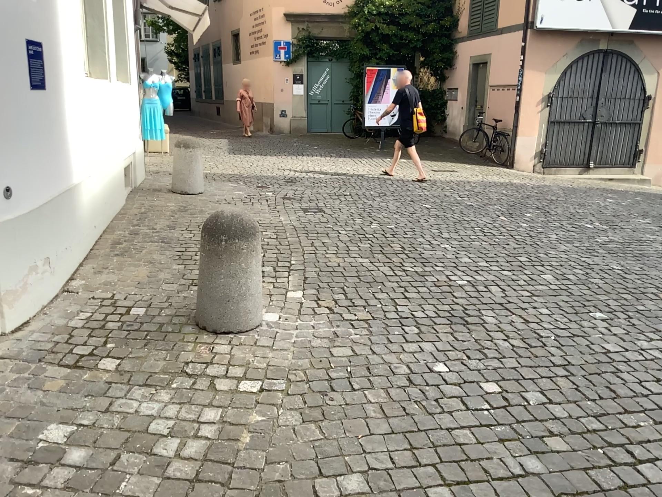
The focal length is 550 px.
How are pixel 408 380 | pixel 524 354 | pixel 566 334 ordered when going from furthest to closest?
pixel 566 334 → pixel 524 354 → pixel 408 380

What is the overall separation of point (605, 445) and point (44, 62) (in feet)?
12.1

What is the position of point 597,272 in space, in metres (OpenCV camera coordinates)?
(2.37, 0.20, 4.80)

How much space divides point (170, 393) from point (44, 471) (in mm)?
621

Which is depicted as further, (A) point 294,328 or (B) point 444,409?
(A) point 294,328

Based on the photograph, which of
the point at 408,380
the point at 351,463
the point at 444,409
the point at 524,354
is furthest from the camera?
the point at 524,354

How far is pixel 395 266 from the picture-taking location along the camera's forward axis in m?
4.51

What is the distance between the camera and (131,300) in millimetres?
3484

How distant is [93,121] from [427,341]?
336cm

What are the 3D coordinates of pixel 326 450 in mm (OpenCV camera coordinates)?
(1, 799, 2184)

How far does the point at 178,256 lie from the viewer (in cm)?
443

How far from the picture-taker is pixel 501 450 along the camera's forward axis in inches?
89.4

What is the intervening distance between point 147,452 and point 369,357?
1.26m

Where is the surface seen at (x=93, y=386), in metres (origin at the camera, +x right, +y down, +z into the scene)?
(-1.07, 0.63, 2.53)

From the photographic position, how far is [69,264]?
3717mm

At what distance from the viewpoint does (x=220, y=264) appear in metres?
3.04

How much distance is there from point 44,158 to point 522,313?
320 centimetres

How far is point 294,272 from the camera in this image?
424 cm

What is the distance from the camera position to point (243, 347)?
9.78ft

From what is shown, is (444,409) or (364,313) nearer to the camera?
(444,409)

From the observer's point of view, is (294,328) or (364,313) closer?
(294,328)

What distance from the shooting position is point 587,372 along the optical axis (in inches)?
116

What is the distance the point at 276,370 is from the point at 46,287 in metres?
1.55
